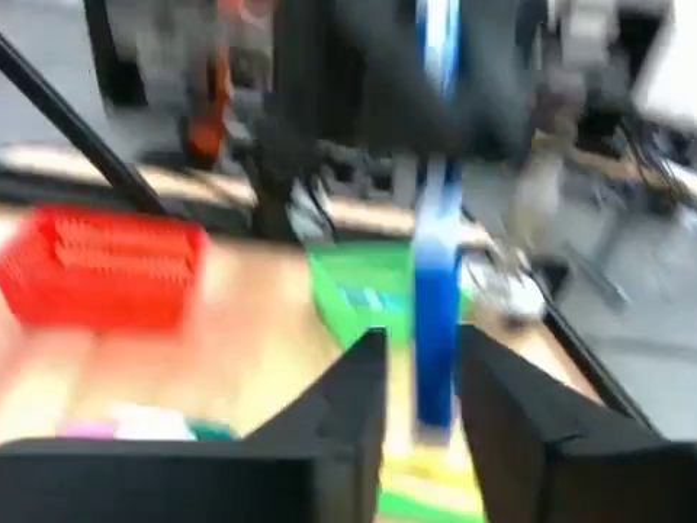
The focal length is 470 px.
I want the one farther from the camera, pixel (x=578, y=279) or pixel (x=520, y=385).
(1) pixel (x=578, y=279) (2) pixel (x=520, y=385)
1

Which is the more distant of pixel (x=28, y=25) and pixel (x=22, y=124)?
(1) pixel (x=22, y=124) (2) pixel (x=28, y=25)
2

What's the distance from my viewpoint to pixel (x=673, y=420)?
(1) 8.27m (2) 0.88m (3) 1.86m (4) 3.92m
3

distance from pixel (x=28, y=25) to pixel (x=22, y=124)?
(1) 1.81m (2) 1.00m (3) 6.01m (4) 3.30m
1

What's the camera's distance to pixel (x=636, y=288)?
(1) 2.93m (2) 4.94m
1

Estimate depth: pixel (x=673, y=249).
(1) 7.62m (2) 1.87m (3) 0.92m (4) 3.77m
4

How far do you reckon pixel (x=673, y=249) is from pixel (x=673, y=420)?
(1) 0.58m (2) 1.19m (3) 2.48m
3

